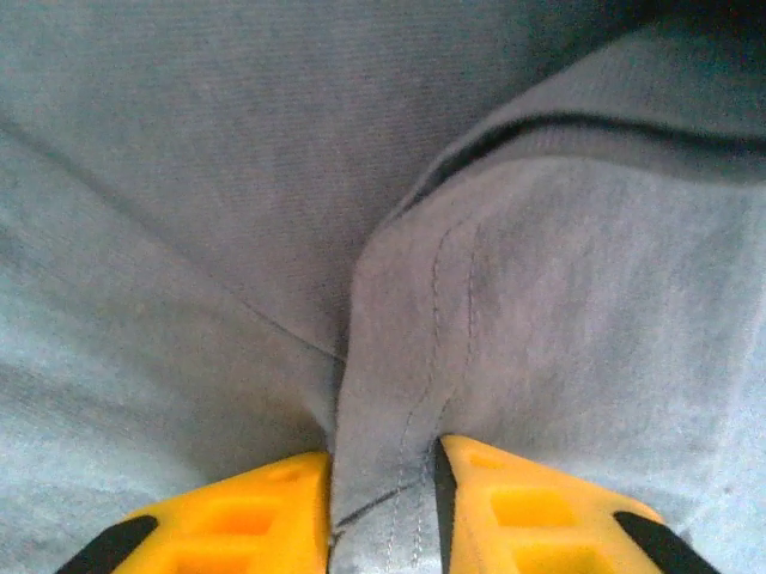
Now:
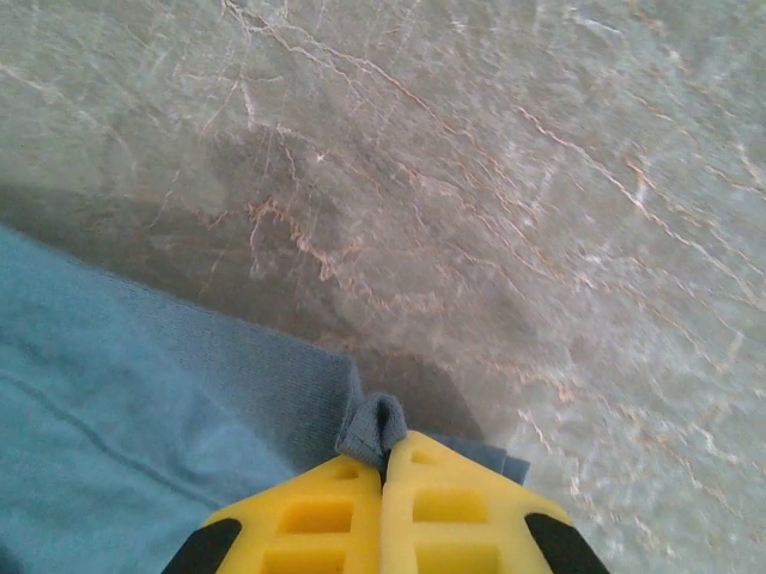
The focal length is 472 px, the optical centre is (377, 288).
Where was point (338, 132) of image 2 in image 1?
out of view
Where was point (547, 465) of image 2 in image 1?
out of view
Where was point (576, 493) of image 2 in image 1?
out of view
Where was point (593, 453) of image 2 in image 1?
out of view
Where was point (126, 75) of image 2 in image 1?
out of view
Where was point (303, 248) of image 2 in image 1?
out of view
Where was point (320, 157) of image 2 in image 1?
out of view
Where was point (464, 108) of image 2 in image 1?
out of view
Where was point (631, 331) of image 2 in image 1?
out of view
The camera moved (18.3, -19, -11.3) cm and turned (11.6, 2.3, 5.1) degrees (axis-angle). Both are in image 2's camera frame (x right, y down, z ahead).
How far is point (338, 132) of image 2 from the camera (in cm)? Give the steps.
In image 1: out of view, so can't triangulate
Depth by eye ≈ 16.5 cm
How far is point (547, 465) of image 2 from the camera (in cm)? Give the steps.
In image 1: out of view, so can't triangulate
Depth by eye ≈ 22.4 cm
